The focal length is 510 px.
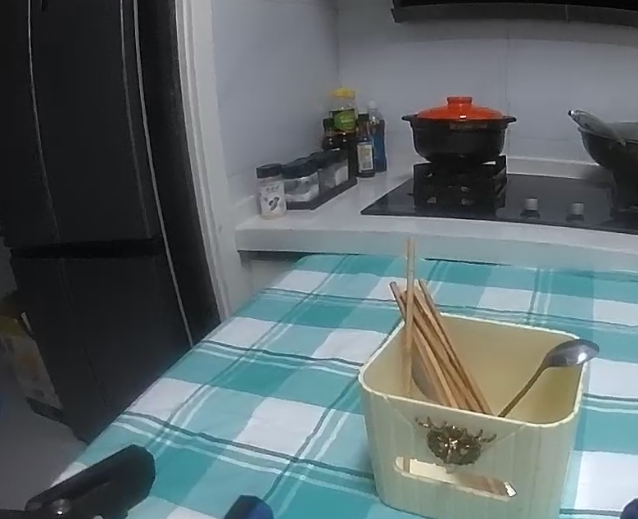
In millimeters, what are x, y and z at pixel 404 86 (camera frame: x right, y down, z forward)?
(216, -496, 1363)

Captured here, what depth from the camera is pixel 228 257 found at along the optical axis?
1.040m

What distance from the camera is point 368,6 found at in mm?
1323

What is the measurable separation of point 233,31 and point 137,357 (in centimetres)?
83.3

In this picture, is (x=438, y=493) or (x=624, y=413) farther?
(x=624, y=413)

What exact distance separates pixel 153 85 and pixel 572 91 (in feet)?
3.273

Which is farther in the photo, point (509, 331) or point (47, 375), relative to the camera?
point (47, 375)

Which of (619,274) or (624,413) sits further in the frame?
(619,274)

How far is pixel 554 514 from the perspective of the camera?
0.313 metres

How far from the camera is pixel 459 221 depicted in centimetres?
90.8

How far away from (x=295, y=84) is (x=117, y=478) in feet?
3.899

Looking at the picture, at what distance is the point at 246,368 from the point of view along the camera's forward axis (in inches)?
25.12

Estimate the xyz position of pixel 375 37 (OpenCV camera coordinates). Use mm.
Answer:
(126, -642, 1347)

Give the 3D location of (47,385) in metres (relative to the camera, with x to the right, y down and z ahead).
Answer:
(-1.152, 0.439, 1.823)

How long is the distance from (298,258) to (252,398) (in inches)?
18.90

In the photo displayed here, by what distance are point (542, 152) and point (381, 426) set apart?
113.0 cm

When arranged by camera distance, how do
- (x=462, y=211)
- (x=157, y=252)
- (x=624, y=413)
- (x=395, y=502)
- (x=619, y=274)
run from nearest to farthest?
1. (x=395, y=502)
2. (x=624, y=413)
3. (x=619, y=274)
4. (x=462, y=211)
5. (x=157, y=252)

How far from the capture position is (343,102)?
1385 mm

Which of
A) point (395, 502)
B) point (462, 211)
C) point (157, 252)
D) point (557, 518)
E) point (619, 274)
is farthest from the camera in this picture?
point (157, 252)

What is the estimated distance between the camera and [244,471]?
0.458m

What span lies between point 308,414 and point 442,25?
113.6 cm

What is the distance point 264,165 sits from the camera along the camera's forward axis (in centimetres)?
106.5

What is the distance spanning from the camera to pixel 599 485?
1.162ft
